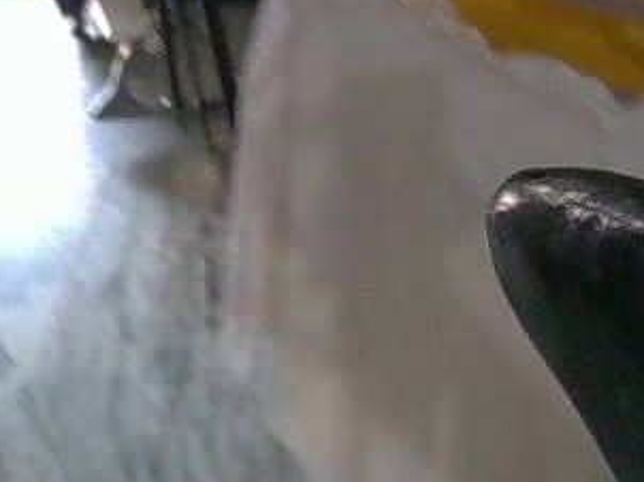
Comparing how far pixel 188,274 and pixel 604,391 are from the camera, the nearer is pixel 604,391.
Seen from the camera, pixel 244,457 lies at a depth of 40.2 in.
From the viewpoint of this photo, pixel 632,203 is 3.5 in away.
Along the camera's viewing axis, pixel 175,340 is 45.6 in out.
